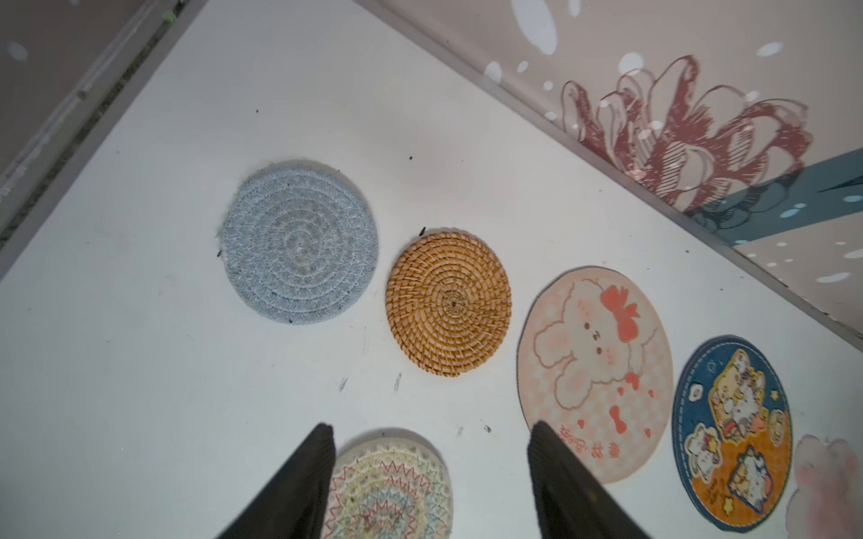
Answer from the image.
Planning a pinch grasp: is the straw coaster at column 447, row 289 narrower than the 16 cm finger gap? yes
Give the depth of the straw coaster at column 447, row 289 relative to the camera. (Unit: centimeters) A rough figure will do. About 25 cm from the camera.
